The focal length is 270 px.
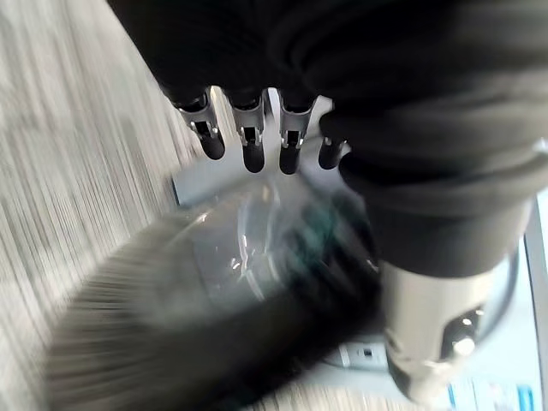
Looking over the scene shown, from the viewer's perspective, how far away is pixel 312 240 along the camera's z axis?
48.4cm

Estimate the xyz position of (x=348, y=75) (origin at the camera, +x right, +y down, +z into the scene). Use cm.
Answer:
(1.3, -2.7, 5.0)

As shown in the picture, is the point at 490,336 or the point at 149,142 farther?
the point at 149,142

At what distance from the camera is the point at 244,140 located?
17.4 cm

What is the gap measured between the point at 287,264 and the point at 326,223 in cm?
11.5

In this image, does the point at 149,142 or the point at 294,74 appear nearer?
the point at 294,74

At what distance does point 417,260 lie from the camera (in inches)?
2.52

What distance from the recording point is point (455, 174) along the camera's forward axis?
52 mm

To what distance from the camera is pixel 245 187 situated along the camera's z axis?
0.512 metres

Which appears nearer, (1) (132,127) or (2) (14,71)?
(2) (14,71)

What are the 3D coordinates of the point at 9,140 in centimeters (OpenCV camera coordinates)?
(-42.9, -12.6, 42.0)

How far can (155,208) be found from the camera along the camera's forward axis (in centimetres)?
59.6

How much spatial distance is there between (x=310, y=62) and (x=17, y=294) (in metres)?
0.532

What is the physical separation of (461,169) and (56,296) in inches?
21.70

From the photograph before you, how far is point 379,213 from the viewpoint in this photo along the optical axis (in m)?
0.064

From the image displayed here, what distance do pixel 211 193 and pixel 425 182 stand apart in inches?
21.23

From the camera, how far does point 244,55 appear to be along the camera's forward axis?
0.207 feet

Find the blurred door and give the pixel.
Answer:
(213, 309)
